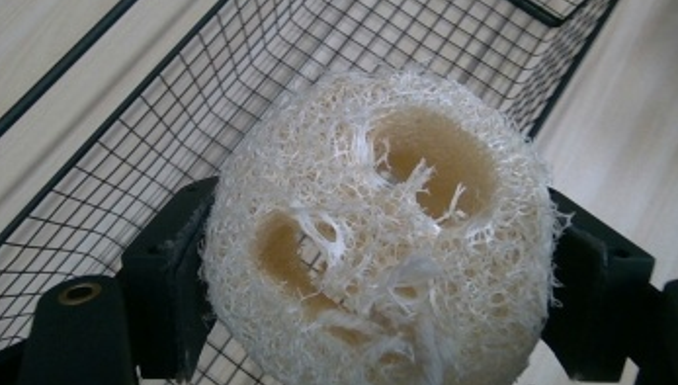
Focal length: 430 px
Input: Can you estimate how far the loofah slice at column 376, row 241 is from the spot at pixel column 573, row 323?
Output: 3.9 cm.
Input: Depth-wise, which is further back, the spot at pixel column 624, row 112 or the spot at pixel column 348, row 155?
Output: The spot at pixel column 624, row 112.
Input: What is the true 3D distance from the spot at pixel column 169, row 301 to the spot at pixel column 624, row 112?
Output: 30.9 cm.
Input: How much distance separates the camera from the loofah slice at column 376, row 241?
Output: 6.9 cm.
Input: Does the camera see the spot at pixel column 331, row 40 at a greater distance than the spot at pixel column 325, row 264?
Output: Yes.
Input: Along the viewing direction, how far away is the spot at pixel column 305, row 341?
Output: 6.7 cm.
